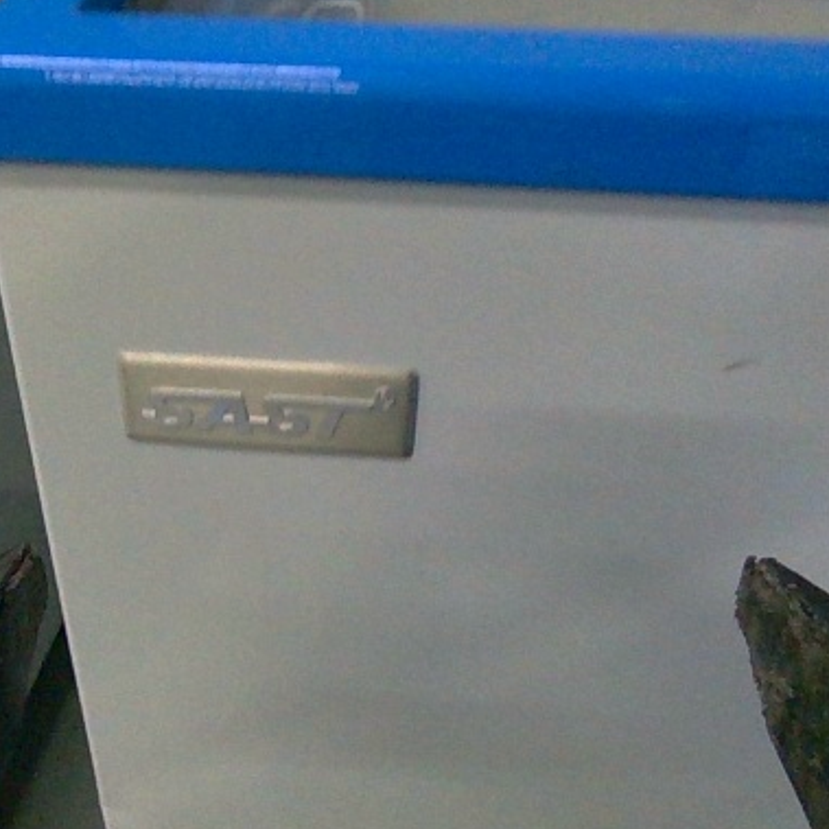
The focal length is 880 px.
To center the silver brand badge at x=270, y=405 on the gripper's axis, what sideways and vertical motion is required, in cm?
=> 2.0 to the left and 4.8 down
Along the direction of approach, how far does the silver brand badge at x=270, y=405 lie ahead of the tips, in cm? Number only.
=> 12.3
